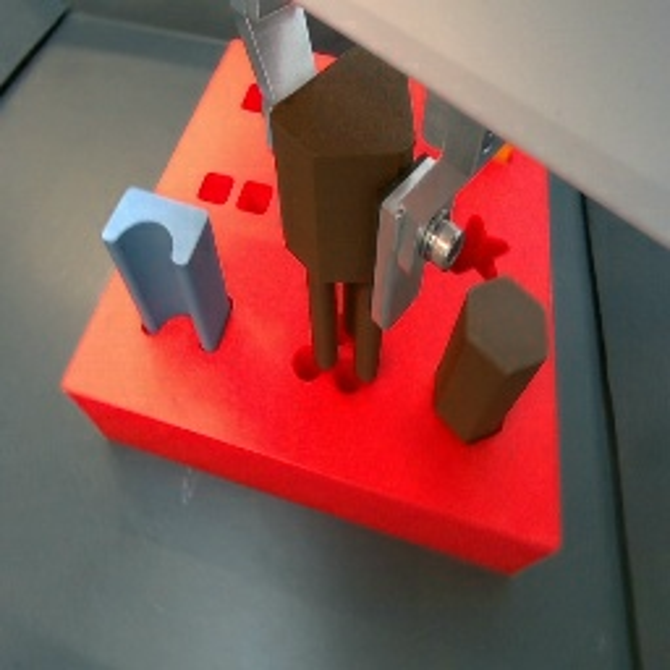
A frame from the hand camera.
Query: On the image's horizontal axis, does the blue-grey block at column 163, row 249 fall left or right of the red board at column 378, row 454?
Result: left
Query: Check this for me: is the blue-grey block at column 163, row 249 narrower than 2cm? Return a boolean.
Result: False
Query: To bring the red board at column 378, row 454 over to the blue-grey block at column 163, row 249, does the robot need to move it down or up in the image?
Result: up
